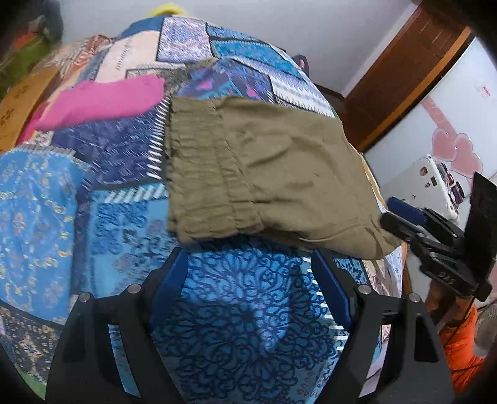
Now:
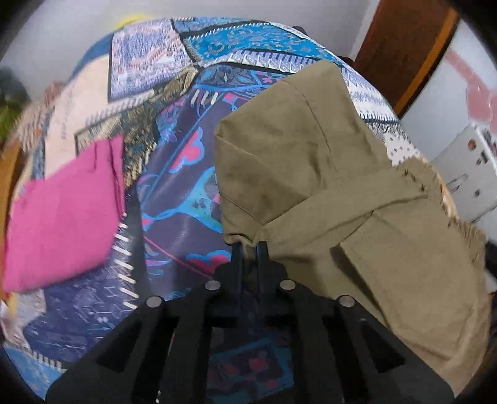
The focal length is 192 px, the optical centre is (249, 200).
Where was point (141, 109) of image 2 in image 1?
[175, 71]
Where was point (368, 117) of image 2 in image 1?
[308, 108]
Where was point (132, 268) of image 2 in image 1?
[167, 110]
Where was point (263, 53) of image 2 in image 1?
[253, 61]
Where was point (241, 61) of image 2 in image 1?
[240, 60]
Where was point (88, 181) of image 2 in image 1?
[143, 87]
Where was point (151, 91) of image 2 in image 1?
[183, 64]
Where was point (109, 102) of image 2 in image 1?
[156, 60]
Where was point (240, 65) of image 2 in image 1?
[238, 62]
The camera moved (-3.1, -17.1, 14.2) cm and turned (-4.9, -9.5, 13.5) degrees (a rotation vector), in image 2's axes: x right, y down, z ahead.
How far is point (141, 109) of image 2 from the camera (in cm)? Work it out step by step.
Same point in image 1: (175, 71)
Lens distortion: too large to triangulate
Depth by eye ~ 23.8 cm
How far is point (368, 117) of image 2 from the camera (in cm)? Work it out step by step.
Same point in image 1: (308, 108)
Lens distortion: too large to triangulate
Depth by eye ~ 23.1 cm
